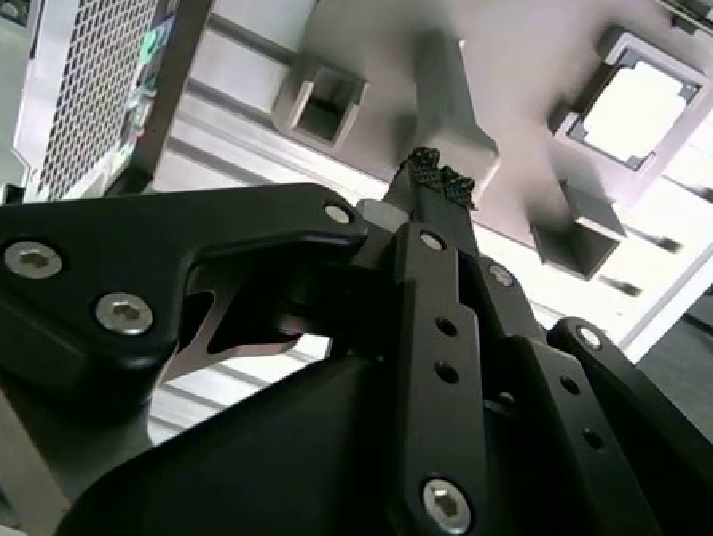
the cpu seen at (x=637, y=112)/the surface at (x=702, y=256) closer to camera = the cpu seen at (x=637, y=112)
nearer to lens (the surface at (x=85, y=184) / the surface at (x=563, y=337)) = the surface at (x=563, y=337)
the surface at (x=506, y=297)–the cpu seen at (x=637, y=112) distance = 25.5 cm
the surface at (x=492, y=278) distance to camera = 12.6 cm
